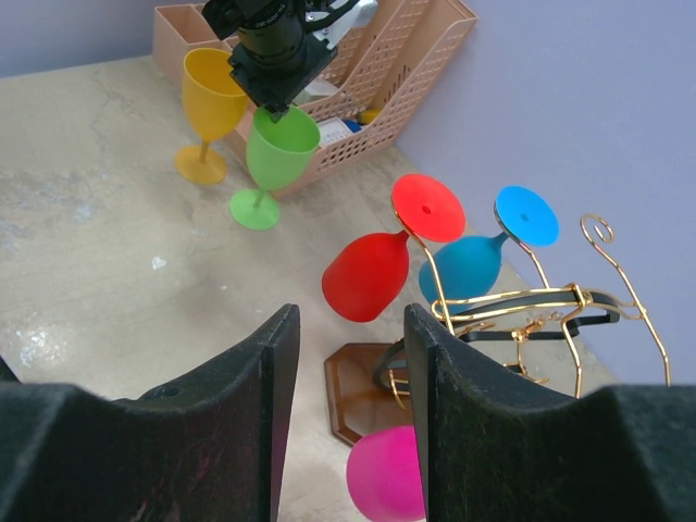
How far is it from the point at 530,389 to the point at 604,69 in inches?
26.52

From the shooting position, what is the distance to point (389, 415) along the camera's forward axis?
54.3cm

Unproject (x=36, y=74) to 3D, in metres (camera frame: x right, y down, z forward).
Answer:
(-0.445, -0.268, 0.588)

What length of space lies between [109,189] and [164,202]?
0.068m

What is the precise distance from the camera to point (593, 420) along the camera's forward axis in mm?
38

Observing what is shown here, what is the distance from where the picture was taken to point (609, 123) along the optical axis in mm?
615

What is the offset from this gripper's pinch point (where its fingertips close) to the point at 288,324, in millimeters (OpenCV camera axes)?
(-18, 1, -27)

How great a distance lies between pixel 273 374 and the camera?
0.097 m

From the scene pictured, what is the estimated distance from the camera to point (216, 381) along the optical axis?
0.083 metres

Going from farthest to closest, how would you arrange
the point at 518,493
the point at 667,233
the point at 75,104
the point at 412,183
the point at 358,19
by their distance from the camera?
the point at 667,233
the point at 75,104
the point at 358,19
the point at 412,183
the point at 518,493

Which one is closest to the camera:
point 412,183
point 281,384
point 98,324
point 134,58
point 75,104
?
point 281,384

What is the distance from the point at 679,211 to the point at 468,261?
14.59 inches

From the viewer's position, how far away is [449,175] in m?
0.819

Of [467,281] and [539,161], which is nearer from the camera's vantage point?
[467,281]

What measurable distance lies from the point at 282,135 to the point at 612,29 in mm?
463

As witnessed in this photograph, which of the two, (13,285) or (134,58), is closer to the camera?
(13,285)

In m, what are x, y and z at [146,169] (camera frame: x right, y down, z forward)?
(-0.290, -0.136, 0.589)

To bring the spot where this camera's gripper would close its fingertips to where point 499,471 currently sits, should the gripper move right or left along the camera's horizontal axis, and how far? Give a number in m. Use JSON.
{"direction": "right", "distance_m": 0.021}

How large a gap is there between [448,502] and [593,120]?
0.691 meters

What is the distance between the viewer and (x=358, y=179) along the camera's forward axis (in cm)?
76.0

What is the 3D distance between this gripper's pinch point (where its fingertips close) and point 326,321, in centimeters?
44.6

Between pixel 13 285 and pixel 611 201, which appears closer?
pixel 13 285

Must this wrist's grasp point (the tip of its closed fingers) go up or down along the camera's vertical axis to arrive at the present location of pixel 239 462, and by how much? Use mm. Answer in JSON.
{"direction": "down", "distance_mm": 17}

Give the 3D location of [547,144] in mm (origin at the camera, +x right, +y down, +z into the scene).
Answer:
(309, -197, 681)

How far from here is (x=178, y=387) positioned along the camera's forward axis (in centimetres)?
7.9

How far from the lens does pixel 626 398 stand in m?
0.034

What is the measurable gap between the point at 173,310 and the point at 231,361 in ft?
1.498
